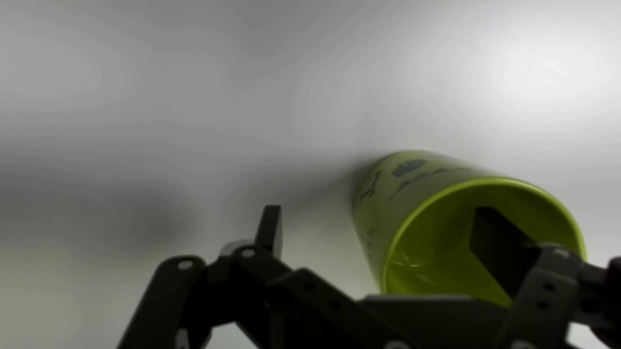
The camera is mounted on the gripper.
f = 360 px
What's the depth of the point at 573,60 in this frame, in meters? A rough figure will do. 0.22
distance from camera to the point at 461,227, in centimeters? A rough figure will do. 24
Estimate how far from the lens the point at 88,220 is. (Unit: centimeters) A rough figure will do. 24
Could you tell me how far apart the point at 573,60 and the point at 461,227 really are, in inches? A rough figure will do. 5
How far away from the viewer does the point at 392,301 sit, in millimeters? 97
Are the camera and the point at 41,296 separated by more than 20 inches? no
